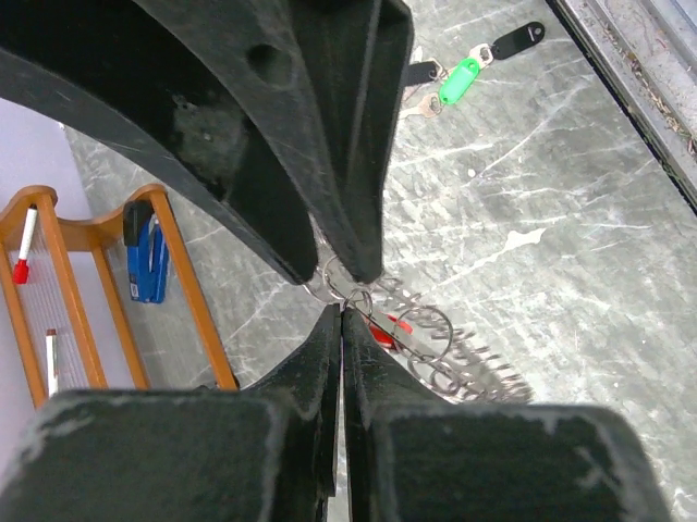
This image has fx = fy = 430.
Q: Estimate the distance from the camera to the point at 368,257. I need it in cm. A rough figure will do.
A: ~13 cm
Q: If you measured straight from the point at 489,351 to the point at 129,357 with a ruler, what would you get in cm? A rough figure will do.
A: ~54 cm
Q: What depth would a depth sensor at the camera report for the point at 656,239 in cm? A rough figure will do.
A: ~36 cm
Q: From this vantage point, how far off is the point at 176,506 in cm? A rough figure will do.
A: ~3 cm
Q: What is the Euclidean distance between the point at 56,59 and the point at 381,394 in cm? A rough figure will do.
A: ~8 cm
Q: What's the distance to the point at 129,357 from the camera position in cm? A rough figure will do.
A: ~67 cm
